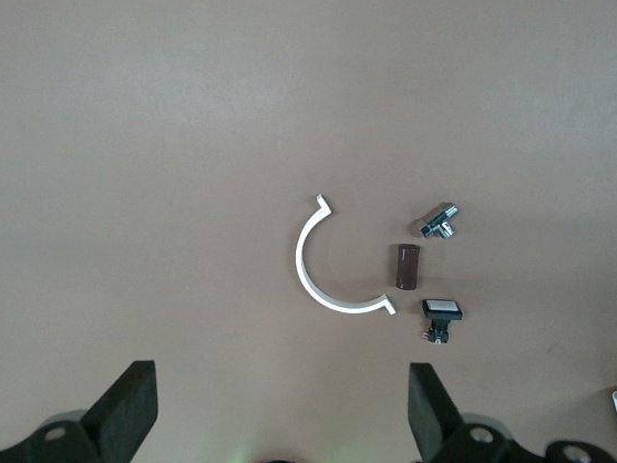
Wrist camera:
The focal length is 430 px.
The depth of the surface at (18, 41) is 23.6 in.
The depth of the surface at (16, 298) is 26.8 in.
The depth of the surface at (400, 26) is 22.0 in.
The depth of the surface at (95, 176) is 24.9 in.
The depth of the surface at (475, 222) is 23.8 in.
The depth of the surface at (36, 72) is 23.9 in.
